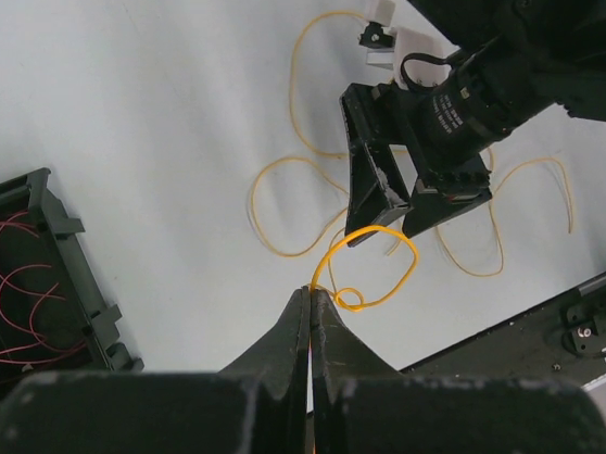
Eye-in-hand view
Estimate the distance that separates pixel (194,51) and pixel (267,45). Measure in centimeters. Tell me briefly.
Around 7.2 centimetres, point to point.
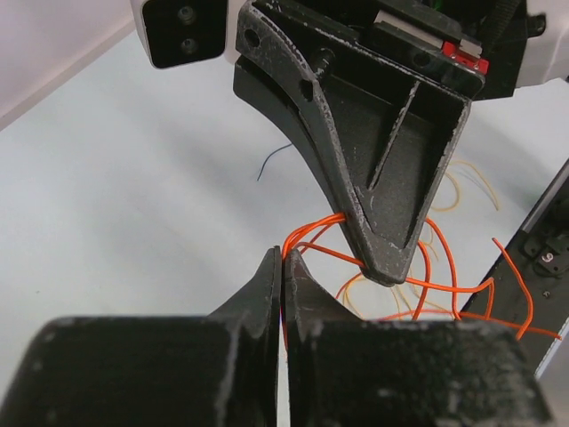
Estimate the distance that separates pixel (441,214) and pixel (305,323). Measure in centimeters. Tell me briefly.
Around 52.0 centimetres, point to point.
